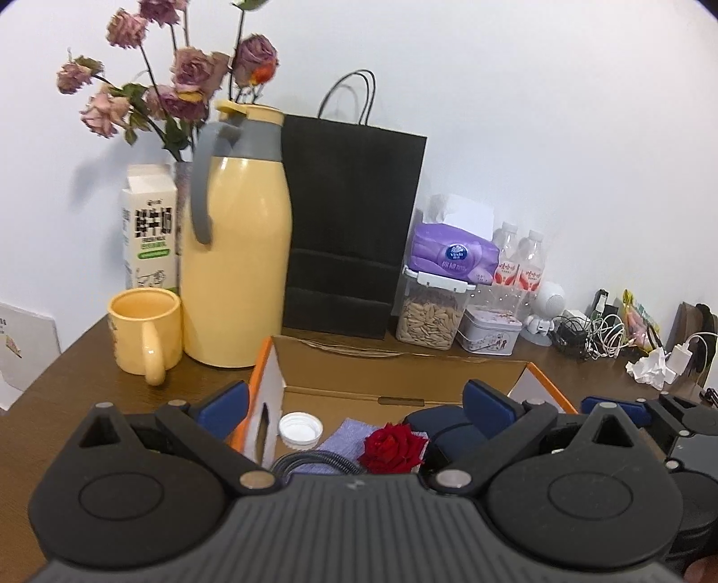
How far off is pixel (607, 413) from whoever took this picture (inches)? 2.9
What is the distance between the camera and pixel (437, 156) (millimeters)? 556
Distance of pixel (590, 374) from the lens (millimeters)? 536
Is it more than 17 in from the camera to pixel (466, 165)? Yes
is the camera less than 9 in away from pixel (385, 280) No
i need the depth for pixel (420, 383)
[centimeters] 38.5
